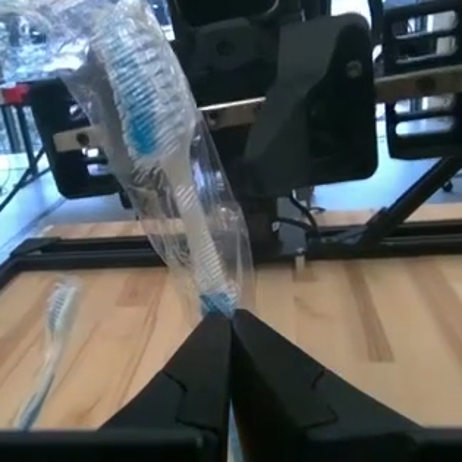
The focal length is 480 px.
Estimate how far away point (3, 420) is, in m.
0.425
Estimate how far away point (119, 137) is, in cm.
8.9
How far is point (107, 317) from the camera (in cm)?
56.9
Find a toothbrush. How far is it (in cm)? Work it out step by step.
Location: (153, 100)
Endpoints: (117, 4), (229, 316)
Span in pixels = √((229 − 117)² + (316 − 4)²) = 331 px
Actual span ≈ 6.3 cm
Distance = focal length × actual span ÷ span in pixels = 480 × 6.3 ÷ 331 = 9.1 cm
